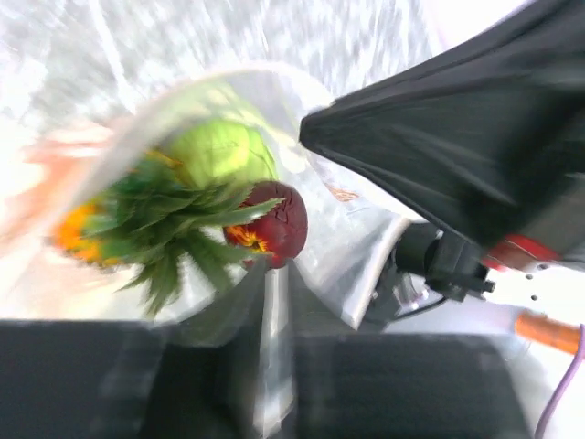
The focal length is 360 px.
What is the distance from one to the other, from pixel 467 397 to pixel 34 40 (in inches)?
14.54

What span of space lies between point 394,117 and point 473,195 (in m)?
0.04

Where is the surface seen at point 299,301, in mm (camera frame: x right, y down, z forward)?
(2, 21, 95)

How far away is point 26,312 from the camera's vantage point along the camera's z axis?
301 millimetres

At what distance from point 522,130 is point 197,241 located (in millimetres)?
175

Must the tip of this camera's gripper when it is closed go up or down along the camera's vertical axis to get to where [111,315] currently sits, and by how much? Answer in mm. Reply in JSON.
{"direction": "down", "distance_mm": 71}

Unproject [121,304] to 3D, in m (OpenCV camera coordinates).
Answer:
(-0.163, 0.079, 0.340)

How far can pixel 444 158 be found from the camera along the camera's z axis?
0.13 m

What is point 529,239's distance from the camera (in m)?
0.12

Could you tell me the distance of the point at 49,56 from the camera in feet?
0.94

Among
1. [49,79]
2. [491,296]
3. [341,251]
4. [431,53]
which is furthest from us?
[431,53]

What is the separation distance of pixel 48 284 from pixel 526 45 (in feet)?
1.18

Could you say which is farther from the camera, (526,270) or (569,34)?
(526,270)

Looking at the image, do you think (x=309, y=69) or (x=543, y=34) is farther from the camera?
(x=309, y=69)

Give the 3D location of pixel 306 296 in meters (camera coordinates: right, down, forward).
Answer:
(0.004, 0.021, 0.098)

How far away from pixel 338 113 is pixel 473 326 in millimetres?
686

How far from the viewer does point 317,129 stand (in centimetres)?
14.3

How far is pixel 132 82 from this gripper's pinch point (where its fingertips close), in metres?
0.26

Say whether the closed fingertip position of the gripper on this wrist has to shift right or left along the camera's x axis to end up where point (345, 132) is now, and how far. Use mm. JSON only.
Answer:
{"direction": "right", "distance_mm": 27}

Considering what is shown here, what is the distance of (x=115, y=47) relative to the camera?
0.31m

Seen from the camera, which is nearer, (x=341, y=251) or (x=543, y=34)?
(x=543, y=34)

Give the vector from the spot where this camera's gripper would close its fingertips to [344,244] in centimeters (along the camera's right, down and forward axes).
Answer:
(7.7, 1.3, 33.6)

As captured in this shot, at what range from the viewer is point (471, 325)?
68.3 centimetres

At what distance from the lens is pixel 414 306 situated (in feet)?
1.88

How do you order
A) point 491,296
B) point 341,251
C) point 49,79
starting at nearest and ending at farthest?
point 49,79 → point 491,296 → point 341,251

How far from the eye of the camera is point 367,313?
515 mm
